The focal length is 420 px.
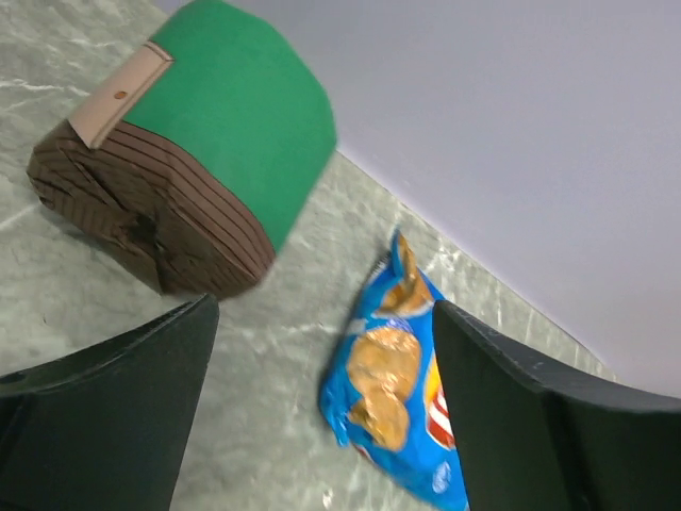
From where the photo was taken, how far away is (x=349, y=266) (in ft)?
1.165

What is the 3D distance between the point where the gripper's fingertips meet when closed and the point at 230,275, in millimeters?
64

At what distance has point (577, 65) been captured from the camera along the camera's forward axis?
10.68 inches

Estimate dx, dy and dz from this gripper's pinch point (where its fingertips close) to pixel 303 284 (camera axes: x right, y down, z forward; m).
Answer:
(-0.021, 0.003, 0.169)

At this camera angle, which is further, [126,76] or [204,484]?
[204,484]

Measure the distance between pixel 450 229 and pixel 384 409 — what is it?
242 millimetres

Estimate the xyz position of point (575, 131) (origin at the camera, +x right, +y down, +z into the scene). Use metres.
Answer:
(0.181, -0.097, 0.317)

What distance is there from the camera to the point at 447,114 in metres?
0.329

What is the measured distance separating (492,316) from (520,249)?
3.38 inches

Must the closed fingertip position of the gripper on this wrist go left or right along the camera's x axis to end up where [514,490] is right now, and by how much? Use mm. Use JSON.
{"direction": "right", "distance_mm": 40}

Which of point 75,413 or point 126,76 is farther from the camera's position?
point 126,76

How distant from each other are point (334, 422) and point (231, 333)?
0.305ft

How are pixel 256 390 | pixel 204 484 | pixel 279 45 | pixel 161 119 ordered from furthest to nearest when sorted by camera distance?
1. pixel 256 390
2. pixel 204 484
3. pixel 279 45
4. pixel 161 119

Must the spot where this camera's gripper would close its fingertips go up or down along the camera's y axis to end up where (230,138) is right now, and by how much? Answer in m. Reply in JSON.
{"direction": "up", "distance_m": 0.069}

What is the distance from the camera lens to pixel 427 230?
1.455 ft

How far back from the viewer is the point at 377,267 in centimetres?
37.6

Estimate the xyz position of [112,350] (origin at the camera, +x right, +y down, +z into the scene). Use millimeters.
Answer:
(-51, 21, 93)

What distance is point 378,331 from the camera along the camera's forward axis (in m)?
0.307

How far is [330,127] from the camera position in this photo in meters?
0.231

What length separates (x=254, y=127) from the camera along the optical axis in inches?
7.34

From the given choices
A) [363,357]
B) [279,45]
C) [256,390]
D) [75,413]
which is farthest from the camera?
[363,357]

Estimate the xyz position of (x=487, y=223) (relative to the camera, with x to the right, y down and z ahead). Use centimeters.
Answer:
(15.8, -3.7, 44.3)

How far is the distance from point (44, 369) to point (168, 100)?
0.122m

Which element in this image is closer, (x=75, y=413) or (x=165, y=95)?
(x=75, y=413)

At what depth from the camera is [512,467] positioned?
0.081 metres

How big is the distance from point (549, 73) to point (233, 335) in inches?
10.85

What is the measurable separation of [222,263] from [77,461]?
12.1 cm
